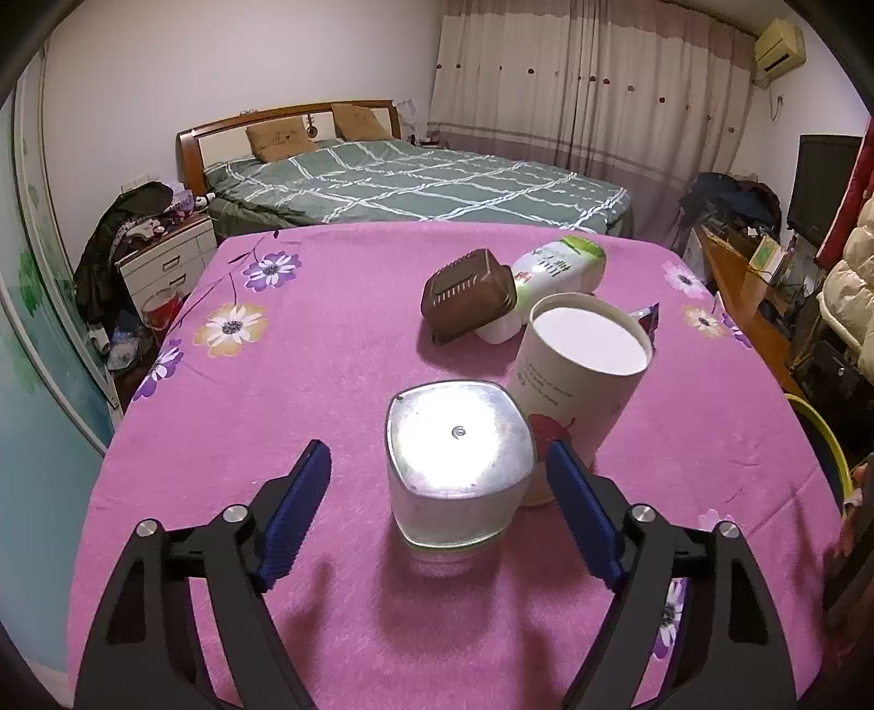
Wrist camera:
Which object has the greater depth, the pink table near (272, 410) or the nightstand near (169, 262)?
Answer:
nightstand
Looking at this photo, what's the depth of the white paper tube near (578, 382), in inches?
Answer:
4.3
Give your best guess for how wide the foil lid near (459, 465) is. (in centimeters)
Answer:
4.6
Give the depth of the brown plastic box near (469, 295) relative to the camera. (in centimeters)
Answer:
21.4
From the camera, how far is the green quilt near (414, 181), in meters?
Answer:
1.395
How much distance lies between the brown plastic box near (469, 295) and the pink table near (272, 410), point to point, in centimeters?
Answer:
14.5
